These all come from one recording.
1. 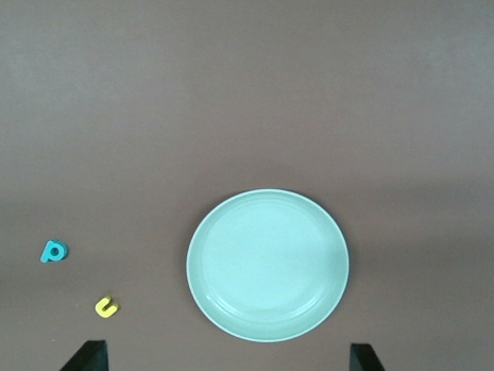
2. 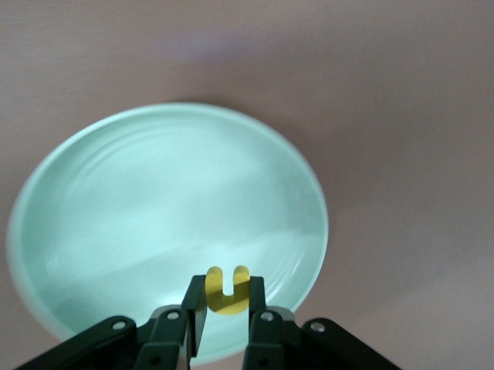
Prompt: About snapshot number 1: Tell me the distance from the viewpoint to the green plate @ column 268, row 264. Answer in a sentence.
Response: It's about 51.8 centimeters away.

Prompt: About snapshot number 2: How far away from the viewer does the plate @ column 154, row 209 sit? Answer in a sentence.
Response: I'd estimate 19.8 centimeters.

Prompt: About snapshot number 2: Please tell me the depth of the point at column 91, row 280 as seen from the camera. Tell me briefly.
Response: About 20.7 centimeters from the camera.

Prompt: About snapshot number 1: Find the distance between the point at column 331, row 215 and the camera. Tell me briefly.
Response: Close to 50.9 centimeters.

